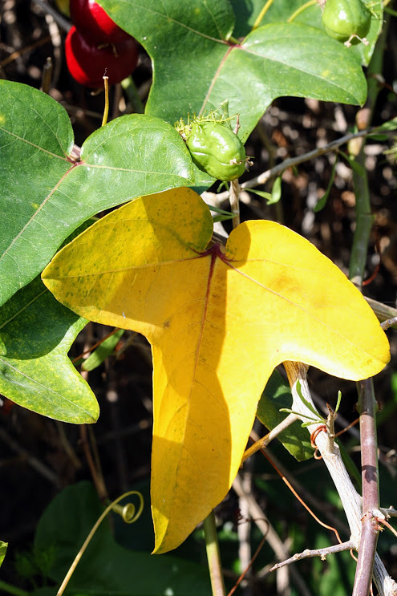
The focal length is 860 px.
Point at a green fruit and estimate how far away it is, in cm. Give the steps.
Location: (216, 150)
Edges: (192, 124), (241, 175)
Span in the image = sqrt((241 - 192)^2 + (175 - 124)^2) = 71 px
Real span: about 1.5 cm
Depth = focal length * real span / span in the image = 860 * 1.5 / 71 = 18.2 cm
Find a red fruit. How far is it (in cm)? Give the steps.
Location: (99, 59)
Edges: (66, 56), (136, 62)
Span in the image = sqrt((136 - 66)^2 + (62 - 56)^2) = 70 px
Real span: about 2.0 cm
Depth = focal length * real span / span in the image = 860 * 2.0 / 70 = 24.6 cm
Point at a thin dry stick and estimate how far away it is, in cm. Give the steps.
Location: (297, 162)
Edges: (216, 199), (375, 127)
Span in the image = sqrt((375 - 216)^2 + (199 - 127)^2) = 175 px
Real span: about 5.0 cm
Depth = focal length * real span / span in the image = 860 * 5.0 / 175 = 24.6 cm
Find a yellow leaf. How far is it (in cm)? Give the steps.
Location: (212, 333)
Edges: (168, 192), (225, 493)
Span in the image = sqrt((225 - 168)^2 + (493 - 192)^2) = 306 px
Real span: about 6.9 cm
Depth = focal length * real span / span in the image = 860 * 6.9 / 306 = 19.4 cm
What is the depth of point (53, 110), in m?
0.20
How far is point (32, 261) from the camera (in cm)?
18.7
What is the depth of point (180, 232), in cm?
19.8
